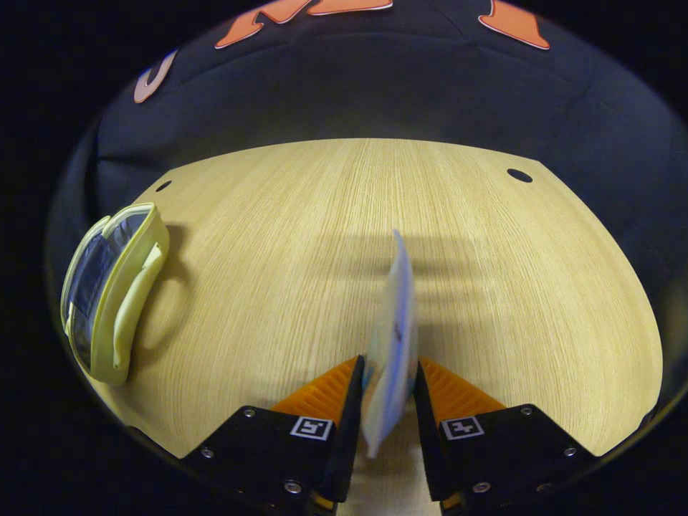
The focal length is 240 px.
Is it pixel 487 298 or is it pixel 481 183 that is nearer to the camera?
pixel 487 298

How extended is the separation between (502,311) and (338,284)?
0.474 ft

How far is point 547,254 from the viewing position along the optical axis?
0.610 ft

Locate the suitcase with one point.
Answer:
(112, 294)

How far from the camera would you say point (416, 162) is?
1.103 feet

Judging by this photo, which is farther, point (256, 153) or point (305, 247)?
point (256, 153)

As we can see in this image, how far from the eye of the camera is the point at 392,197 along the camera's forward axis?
0.27m

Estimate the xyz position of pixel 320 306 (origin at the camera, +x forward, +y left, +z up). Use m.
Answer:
(0.184, 0.020, -0.044)

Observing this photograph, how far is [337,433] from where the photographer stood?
6.3 cm

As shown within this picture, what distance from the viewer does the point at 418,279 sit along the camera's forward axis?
0.19 m

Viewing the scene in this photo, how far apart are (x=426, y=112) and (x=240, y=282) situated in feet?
1.49

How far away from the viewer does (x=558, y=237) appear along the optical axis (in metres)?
0.20

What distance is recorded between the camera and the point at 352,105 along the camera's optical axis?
1.174 ft

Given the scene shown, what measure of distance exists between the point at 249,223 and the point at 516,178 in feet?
1.42

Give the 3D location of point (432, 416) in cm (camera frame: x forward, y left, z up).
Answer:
(6.9, -3.3, -7.6)

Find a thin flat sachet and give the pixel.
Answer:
(391, 336)

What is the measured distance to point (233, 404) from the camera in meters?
0.13

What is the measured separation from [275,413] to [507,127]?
0.58m

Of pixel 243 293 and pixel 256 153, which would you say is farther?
pixel 256 153
